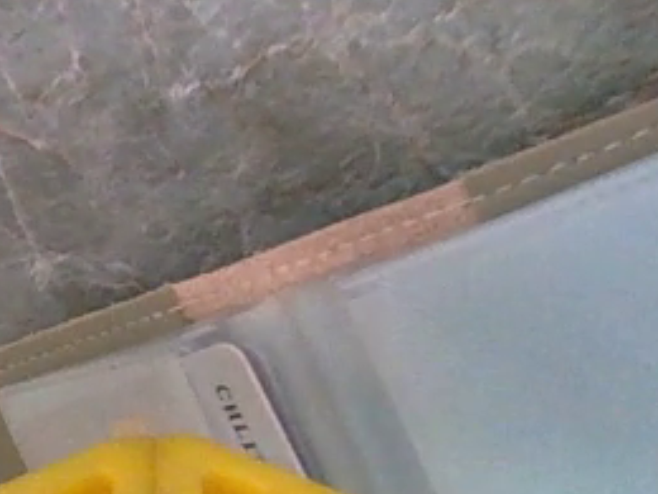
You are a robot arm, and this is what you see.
From this vantage point, how far off is the spot at pixel (18,404), in inches? Format: JSON -> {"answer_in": 6.4}
From this vantage point, how far off is the spot at pixel (613,206), in inches? Format: JSON -> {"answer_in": 4.9}
From this vantage point, how far off is the spot at pixel (408,282), in inches? Format: JSON -> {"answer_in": 5.3}
From this vantage point, how far off is the spot at pixel (403,300), in inches? Format: JSON -> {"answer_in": 5.3}
From this vantage point, how far off is the spot at pixel (520,477), in inches? Format: JSON -> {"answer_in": 5.3}
From this vantage point, how far off is the spot at pixel (269,424), in inches? Format: JSON -> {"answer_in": 5.7}
Depth estimate for the spot at pixel (297,406), please. Give it in inches. Format: JSON -> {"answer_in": 5.6}
